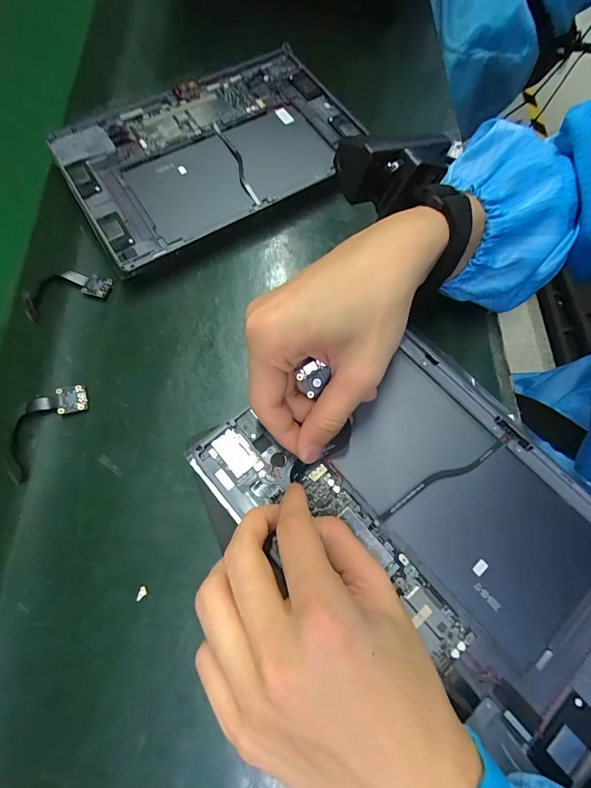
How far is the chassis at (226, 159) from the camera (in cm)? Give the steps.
Edges: (82, 209), (328, 90)
Real size ≈ 25.1 cm
Apparent size = √((328 − 82)² + (209 − 90)²) = 273 px
Focal length ≈ 360 px
Depth = focal length × real size ÷ apparent size = 360 × 25.1 ÷ 273 = 33.1 cm
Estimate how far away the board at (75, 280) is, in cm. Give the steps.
Edges: (23, 307), (112, 279)
Real size ≈ 7.4 cm
Apparent size = √((112 − 23)² + (307 − 279)²) = 93 px
Depth = focal length × real size ÷ apparent size = 360 × 7.4 ÷ 93 = 28.6 cm
